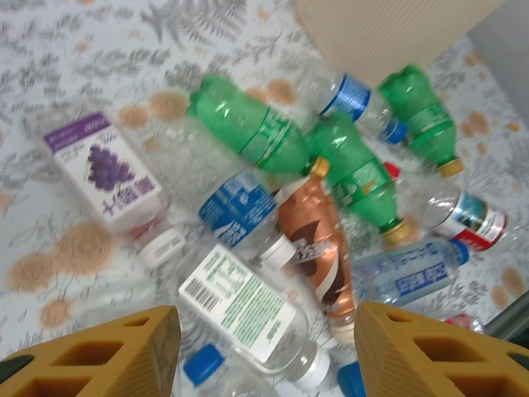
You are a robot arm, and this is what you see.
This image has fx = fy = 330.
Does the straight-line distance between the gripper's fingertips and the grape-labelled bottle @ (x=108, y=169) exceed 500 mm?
Nope.

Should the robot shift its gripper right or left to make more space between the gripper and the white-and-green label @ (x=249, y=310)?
right

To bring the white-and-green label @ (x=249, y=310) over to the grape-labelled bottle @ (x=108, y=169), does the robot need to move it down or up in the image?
up

